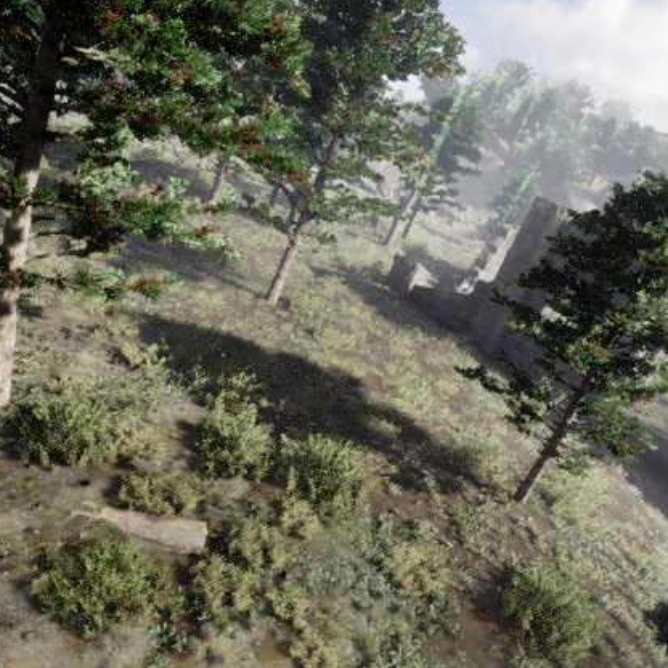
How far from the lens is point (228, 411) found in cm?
1050

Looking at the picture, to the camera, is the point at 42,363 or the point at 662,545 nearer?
the point at 42,363

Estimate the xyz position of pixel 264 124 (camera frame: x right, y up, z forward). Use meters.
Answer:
(-0.77, 2.23, 5.93)

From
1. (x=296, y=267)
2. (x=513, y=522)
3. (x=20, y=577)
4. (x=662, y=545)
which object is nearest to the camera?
(x=20, y=577)

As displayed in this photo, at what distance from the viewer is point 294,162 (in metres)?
7.07

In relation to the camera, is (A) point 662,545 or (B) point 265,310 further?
(B) point 265,310

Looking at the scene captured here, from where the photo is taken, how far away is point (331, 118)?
15548mm

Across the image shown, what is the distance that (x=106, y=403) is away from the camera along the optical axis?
9.25 m

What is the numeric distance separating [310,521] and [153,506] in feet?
7.99

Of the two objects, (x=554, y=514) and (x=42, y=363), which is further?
(x=554, y=514)

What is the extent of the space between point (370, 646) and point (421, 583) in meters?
1.83

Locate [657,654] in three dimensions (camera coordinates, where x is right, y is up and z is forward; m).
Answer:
(5.79, -5.74, 8.63)

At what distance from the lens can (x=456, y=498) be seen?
428 inches

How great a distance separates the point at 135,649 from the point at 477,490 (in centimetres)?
833

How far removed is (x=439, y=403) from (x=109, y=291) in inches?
384

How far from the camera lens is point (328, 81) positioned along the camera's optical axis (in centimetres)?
1596

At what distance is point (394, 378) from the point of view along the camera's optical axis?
50.9ft

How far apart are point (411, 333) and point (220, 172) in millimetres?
12827

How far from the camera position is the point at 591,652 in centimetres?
740

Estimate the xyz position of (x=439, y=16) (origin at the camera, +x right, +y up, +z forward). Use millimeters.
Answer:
(2920, 8758, 15835)

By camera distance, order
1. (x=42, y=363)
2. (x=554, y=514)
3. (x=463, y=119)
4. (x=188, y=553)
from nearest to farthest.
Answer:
1. (x=188, y=553)
2. (x=42, y=363)
3. (x=554, y=514)
4. (x=463, y=119)

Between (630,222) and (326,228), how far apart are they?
21899 millimetres

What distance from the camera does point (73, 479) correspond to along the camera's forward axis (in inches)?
284
